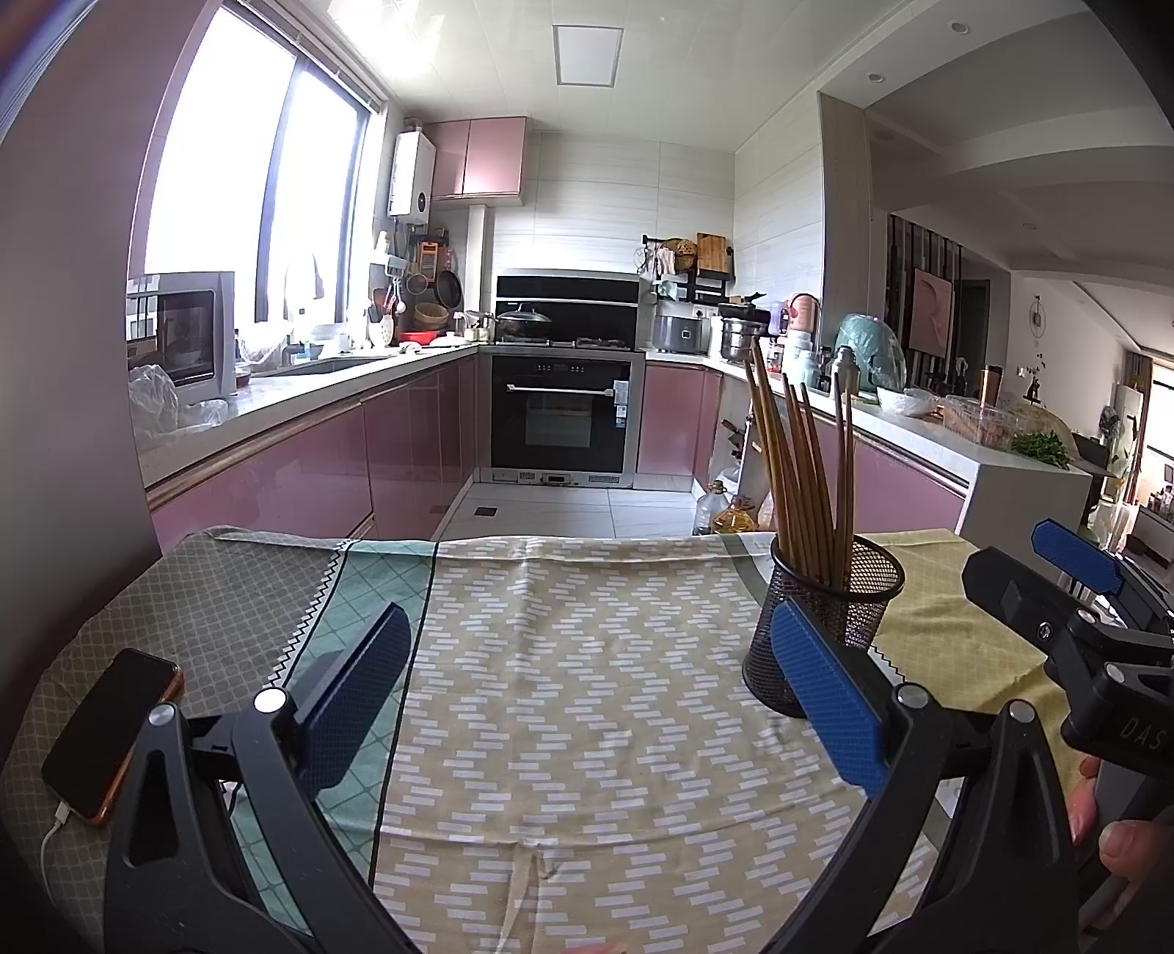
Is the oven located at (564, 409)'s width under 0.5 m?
no
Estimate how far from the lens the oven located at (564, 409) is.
2.45 m
